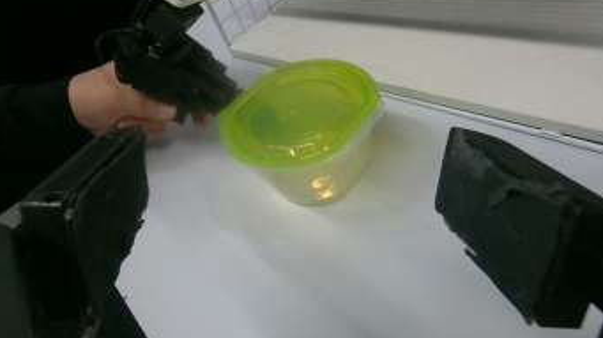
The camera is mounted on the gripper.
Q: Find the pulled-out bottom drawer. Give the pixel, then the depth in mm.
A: Not visible.
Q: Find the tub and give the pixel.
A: (305, 108)
